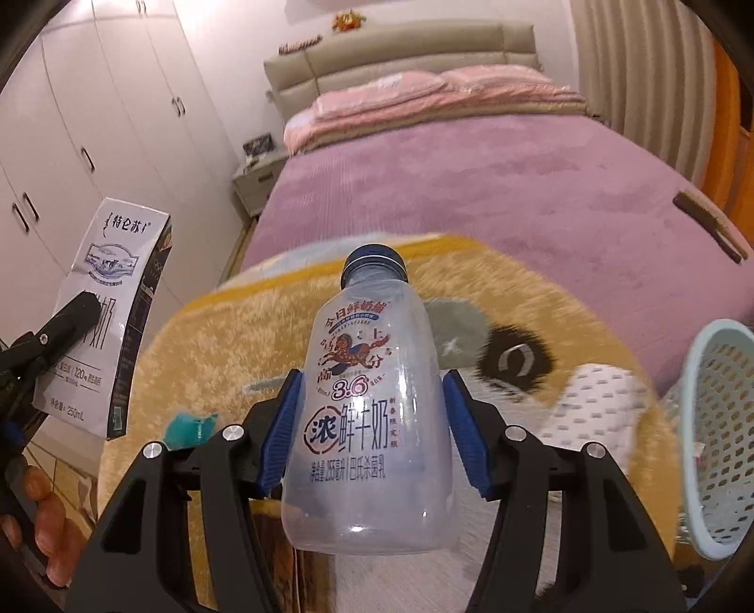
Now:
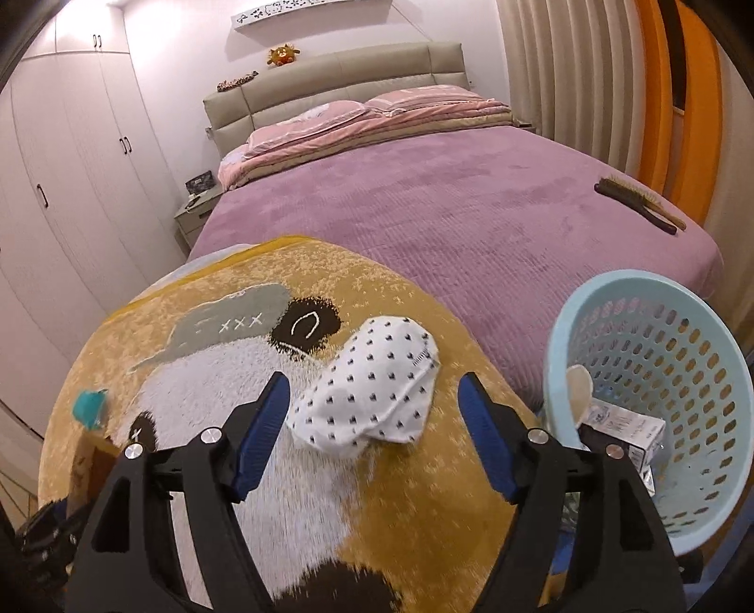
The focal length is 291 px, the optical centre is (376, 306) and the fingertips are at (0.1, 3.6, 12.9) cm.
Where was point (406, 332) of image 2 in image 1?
[636, 386]
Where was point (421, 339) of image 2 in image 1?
[643, 393]
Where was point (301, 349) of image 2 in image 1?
[519, 389]
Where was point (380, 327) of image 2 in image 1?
[609, 378]
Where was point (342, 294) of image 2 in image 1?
[547, 327]
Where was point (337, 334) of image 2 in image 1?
[553, 375]
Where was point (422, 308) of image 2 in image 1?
[620, 353]
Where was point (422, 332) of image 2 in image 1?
[641, 387]
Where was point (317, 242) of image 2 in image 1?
[495, 254]
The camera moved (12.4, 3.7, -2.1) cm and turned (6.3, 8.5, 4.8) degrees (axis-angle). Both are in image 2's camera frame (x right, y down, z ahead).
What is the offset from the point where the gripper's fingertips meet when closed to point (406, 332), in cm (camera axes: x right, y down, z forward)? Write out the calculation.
Match in image 1: (636, 386)
Lens distortion: too large to triangulate
Depth by eye ≈ 15.8 cm
Right of the camera = (x − centre x) × depth / focal length = (406 − 376) × 15.8 / 291 = 1.6 cm
Down from the camera = (y − centre y) × depth / focal length = (332 − 306) × 15.8 / 291 = 1.4 cm
Offset = (right, down, depth) − fingertips = (1.6, 1.4, 15.8) − (0.1, 3.6, 12.9) = (1.5, -2.2, 2.9) cm
If I closed now, would that point be between the fingertips? no
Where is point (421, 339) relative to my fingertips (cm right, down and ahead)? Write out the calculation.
Match in image 1: (643, 393)
Lens distortion: too large to triangulate
Depth by eye ≈ 15.6 cm
Right of the camera = (x − centre x) × depth / focal length = (421 − 376) × 15.6 / 291 = 2.4 cm
Down from the camera = (y − centre y) × depth / focal length = (339 − 306) × 15.6 / 291 = 1.8 cm
Offset = (right, down, depth) − fingertips = (2.4, 1.8, 15.6) − (0.1, 3.6, 12.9) = (2.3, -1.8, 2.7) cm
If I closed now, would that point be between the fingertips? no
